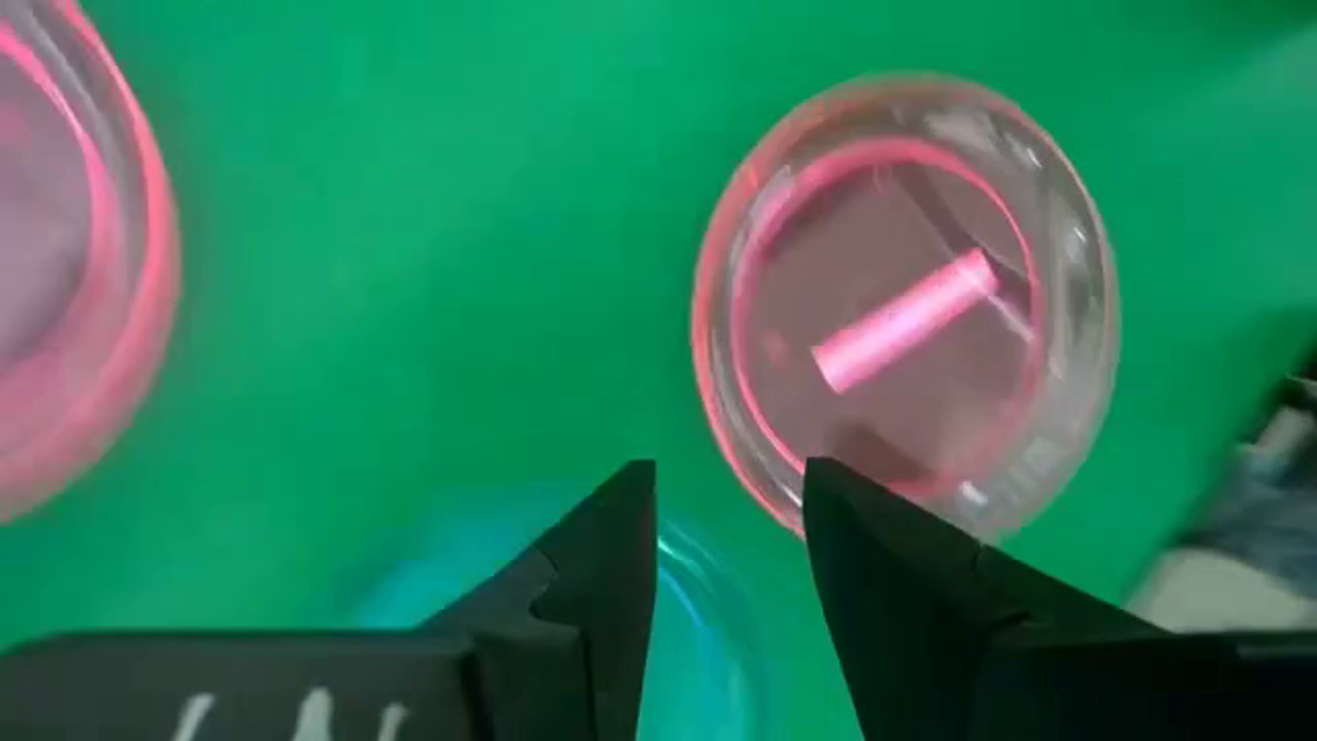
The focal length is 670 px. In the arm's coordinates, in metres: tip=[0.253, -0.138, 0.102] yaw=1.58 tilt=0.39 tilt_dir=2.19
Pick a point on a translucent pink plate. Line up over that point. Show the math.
Translucent pink plate: at (834, 258)
Going straight down, the gripper lands at: (588, 396)
Gap right in the image ≈ 0.084 m
Gap up in the image ≈ 0.044 m
Image right, in the arm's axes = (cos(yaw), sin(yaw)) = (cos(1.58), sin(1.58)) = (-0.009, 1.000)
Image up, in the arm's axes = (-sin(yaw), cos(yaw)) = (-1.000, -0.009)
Move = gap right * image right + gap up * image up = 0.084 * (-0.009, 1.000) + 0.044 * (-1.000, -0.009) = (-0.045, 0.084) m
Target = tip + move = (0.253, -0.138) + (-0.045, 0.084) = (0.208, -0.054) m
Length of the move = sqrt((-0.045)^2 + 0.084^2) = 0.095 m
Lined up before the move (within 0.02 m)? 0.095 >= 0.02, so no
